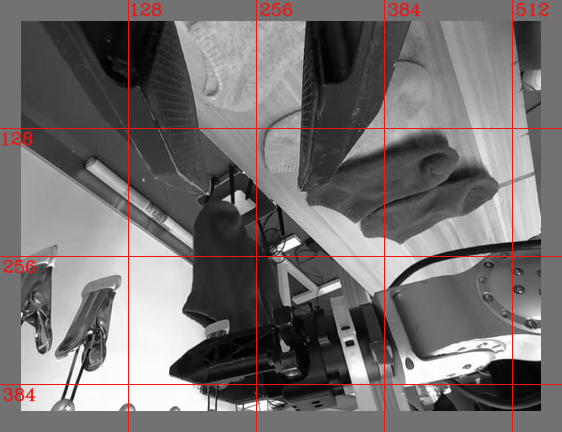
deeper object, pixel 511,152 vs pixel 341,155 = Pixel 511,152
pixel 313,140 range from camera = 3 in
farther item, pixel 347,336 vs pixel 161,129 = Pixel 347,336
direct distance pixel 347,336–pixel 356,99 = 7 in
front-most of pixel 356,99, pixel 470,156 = Pixel 356,99
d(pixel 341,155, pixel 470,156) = 15 in
